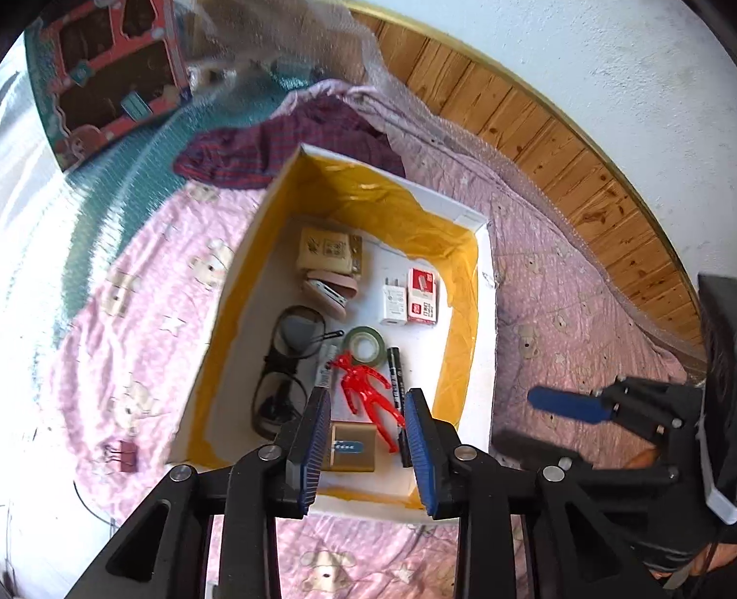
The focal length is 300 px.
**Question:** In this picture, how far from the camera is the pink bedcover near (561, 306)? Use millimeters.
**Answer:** 498

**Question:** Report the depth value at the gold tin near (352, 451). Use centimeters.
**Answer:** 24

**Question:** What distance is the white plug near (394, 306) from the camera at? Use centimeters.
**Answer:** 35

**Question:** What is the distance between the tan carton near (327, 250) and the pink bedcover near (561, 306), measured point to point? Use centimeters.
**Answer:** 46

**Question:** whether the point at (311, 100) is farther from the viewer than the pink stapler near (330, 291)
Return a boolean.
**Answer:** true

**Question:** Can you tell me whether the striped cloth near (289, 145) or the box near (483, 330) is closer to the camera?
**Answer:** box

